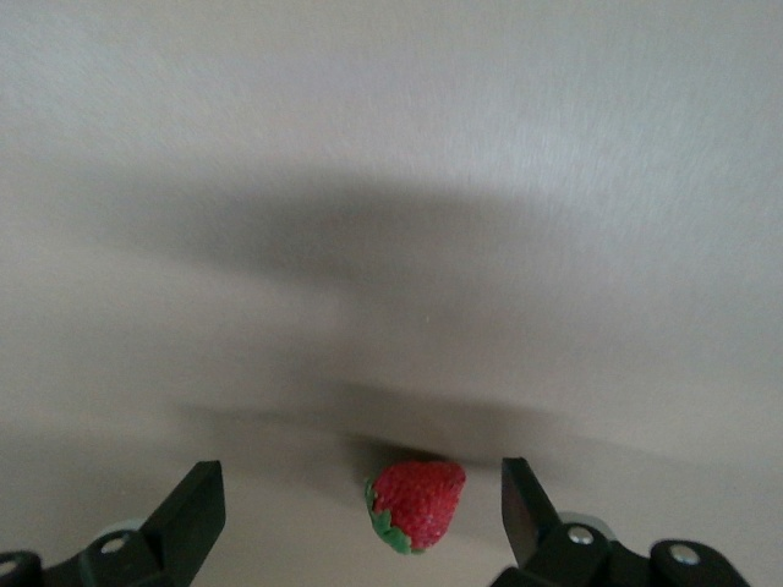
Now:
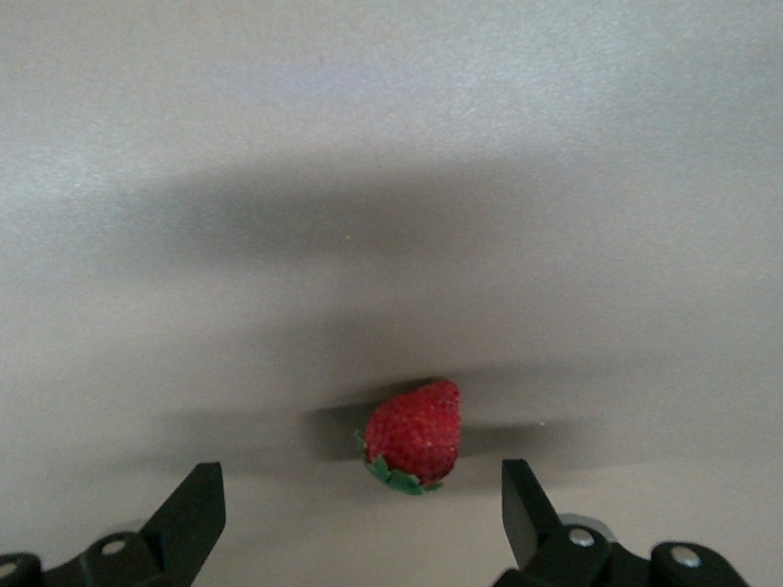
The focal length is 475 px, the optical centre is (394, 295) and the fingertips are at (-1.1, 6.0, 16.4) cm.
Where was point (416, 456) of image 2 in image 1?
[418, 523]
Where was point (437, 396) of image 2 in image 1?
[448, 476]
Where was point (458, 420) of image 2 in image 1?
[457, 502]
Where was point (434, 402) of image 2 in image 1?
[445, 481]
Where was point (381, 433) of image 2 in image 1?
[394, 491]
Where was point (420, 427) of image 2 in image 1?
[428, 499]
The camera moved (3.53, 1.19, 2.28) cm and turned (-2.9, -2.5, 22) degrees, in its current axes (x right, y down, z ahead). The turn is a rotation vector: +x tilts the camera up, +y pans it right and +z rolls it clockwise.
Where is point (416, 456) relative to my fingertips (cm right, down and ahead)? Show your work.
Match in image 1: (418, 523)
Lens distortion: small
With the camera's turn undone = (418, 523) rotated by (2.9, 2.5, -22) degrees = (516, 467)
Disparity in x = 516 - 416 = 100 px
Pixels from centre = 516 - 394 = 122 px
Depth = (focal length × move right - pixels from centre × move ahead) / disparity = (475 × 3.53 - 122 × 2.28) / 100 = (1676.75 - 278.16) / 100 = 1398.59 / 100 = 14.0 cm
Right of the camera = (x - centre x) × depth / focal length = (416 - 394) × 14.0 / 475 = 0.6 cm
Down from the camera = (y - centre y) × depth / focal length = (456 - 295) × 14.0 / 475 = 4.7 cm
Offset = (right, down, depth) - fingertips = (0.6, 4.7, 14.0) - (-1.1, 6.0, 16.4) = (1.7, -1.3, -2.4) cm
Would closing now pinch that exact spot? maybe
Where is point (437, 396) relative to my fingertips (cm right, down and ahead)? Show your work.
Match in image 1: (448, 476)
Lens distortion: small
With the camera's turn undone = (448, 476) rotated by (2.9, 2.5, -22) degrees = (527, 414)
Disparity in x = 527 - 437 = 90 px
Pixels from centre = 527 - 394 = 133 px
Depth = (focal length × move right - pixels from centre × move ahead) / disparity = (475 × 3.53 - 133 × 2.28) / 90 = (1676.75 - 303.24) / 90 = 1373.51 / 90 = 15.3 cm
Right of the camera = (x - centre x) × depth / focal length = (437 - 394) × 15.3 / 475 = 1.4 cm
Down from the camera = (y - centre y) × depth / focal length = (396 - 295) × 15.3 / 475 = 3.3 cm
Offset = (right, down, depth) - fingertips = (1.4, 3.3, 15.3) - (-1.1, 6.0, 16.4) = (2.5, -2.7, -1.1) cm
Would closing now pinch that exact spot? no
